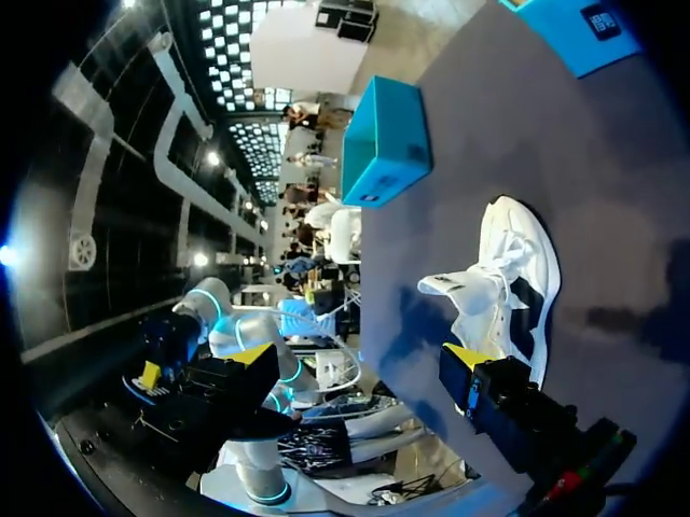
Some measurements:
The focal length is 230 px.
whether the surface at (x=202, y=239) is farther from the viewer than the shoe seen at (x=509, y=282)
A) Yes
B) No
A)
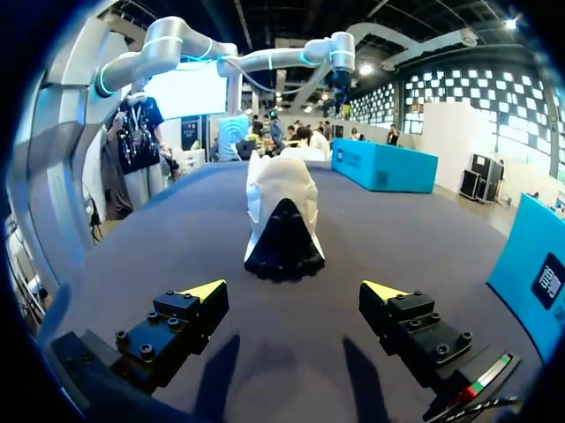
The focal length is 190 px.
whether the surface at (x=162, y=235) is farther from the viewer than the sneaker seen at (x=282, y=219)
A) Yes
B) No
A)
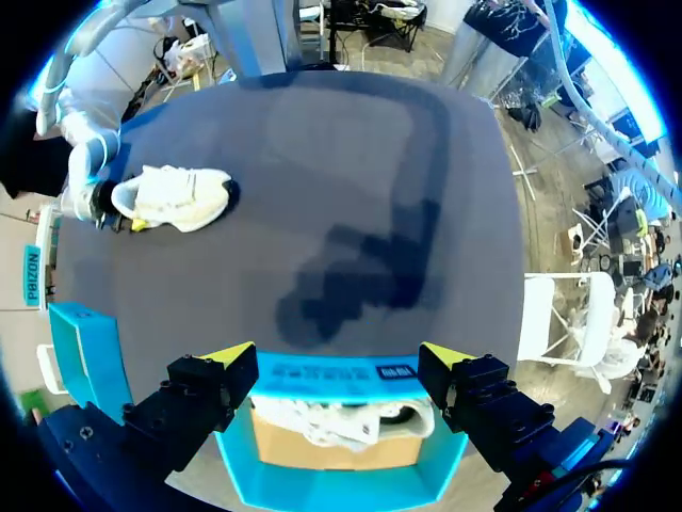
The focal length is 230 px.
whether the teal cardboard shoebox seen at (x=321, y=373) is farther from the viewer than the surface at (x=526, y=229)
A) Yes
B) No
B)
